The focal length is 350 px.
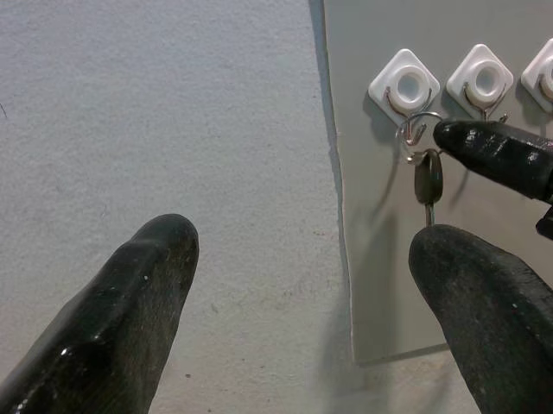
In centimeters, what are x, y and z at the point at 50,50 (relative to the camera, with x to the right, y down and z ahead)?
(-14.0, -9.5, 21.3)

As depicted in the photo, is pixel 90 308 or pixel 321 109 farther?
pixel 321 109

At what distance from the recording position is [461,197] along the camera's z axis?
27.2cm

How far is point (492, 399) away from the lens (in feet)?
0.225

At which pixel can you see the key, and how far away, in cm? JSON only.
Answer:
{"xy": [429, 178], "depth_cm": 24.0}

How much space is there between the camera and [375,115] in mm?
255

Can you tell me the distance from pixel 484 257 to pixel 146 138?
212 mm

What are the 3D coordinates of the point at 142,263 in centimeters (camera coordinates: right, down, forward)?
(-2.7, 1.1, 7.0)

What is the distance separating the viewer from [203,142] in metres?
0.239

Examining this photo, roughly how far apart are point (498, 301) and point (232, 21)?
0.230 meters

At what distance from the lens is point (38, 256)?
0.230 metres

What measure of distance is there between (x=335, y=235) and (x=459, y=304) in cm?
18.7

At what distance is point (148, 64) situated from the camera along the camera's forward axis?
225 millimetres

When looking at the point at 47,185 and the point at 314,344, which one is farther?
the point at 314,344

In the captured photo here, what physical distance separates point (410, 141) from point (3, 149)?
0.894ft

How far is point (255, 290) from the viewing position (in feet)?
0.862

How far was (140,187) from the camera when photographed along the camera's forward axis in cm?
23.5

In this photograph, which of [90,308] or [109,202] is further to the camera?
[109,202]
